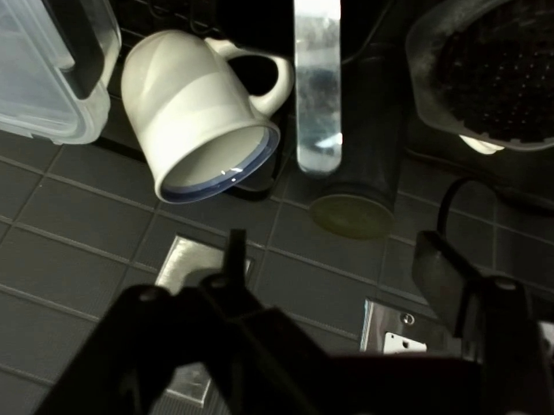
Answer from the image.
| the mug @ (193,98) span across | 106 mm. |
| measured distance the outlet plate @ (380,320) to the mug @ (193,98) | 227 mm. |
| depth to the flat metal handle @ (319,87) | 156 mm. |
